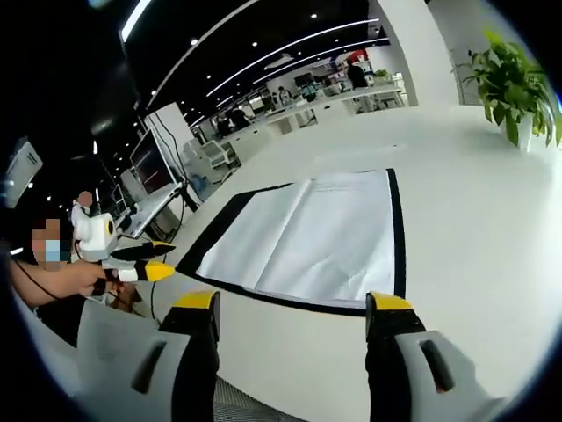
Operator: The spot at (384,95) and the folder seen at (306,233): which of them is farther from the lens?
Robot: the spot at (384,95)
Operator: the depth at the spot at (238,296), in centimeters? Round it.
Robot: about 27 cm
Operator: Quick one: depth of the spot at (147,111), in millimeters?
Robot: about 2963 mm
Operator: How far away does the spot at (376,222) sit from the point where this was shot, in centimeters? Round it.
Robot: about 26 cm
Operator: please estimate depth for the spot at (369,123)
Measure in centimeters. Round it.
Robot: about 70 cm
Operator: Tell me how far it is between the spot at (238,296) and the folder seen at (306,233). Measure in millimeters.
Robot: about 152 mm
